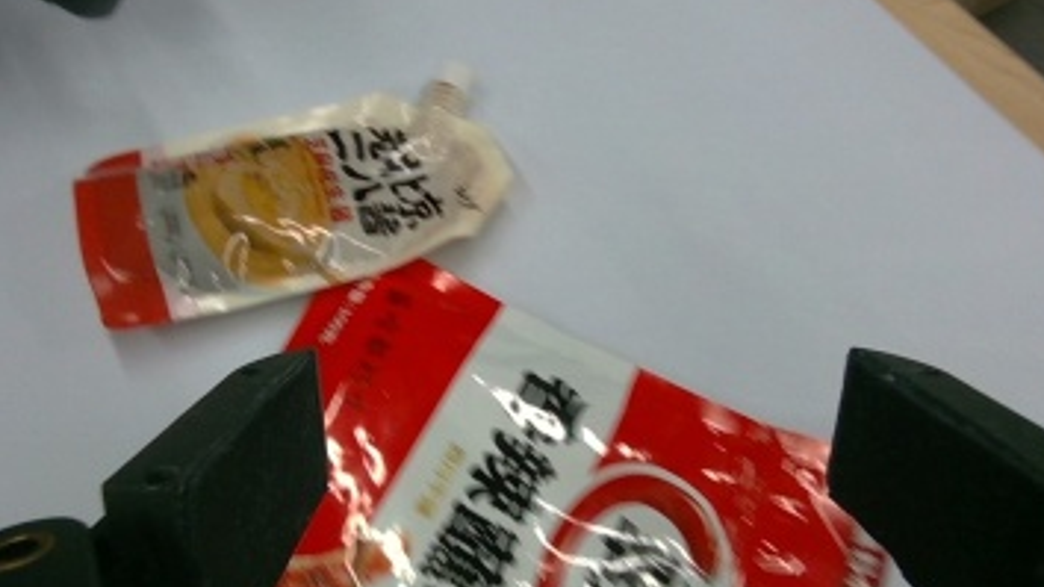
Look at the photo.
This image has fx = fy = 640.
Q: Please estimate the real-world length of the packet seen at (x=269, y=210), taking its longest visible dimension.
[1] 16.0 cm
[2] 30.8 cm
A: 1
